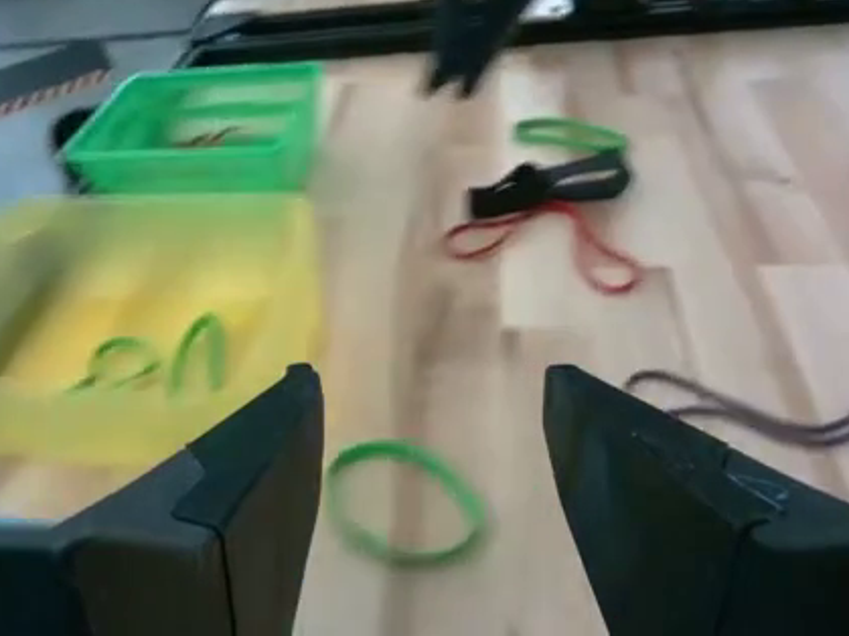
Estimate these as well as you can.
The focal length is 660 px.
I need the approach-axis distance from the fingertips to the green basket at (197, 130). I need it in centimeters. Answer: Approximately 41.1 centimeters.
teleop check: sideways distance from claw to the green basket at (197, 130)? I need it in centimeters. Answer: Left by 14.8 centimeters.
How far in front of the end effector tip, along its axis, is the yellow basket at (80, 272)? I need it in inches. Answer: Approximately 10.5 inches.
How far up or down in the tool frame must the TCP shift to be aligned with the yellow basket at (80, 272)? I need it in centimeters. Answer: Down by 7.3 centimeters.
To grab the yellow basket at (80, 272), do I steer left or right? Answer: Left.
